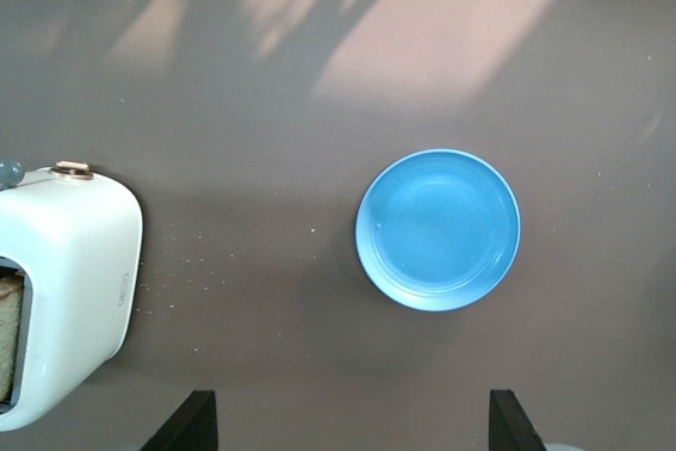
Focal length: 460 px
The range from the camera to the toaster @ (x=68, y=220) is 404 mm.
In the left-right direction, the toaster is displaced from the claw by 269 mm left.
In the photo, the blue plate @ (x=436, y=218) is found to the right of the gripper.
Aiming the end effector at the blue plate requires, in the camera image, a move up.
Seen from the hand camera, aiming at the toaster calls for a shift up.
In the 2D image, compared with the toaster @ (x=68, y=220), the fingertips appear lower.
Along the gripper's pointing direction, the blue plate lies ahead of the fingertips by 410 mm.
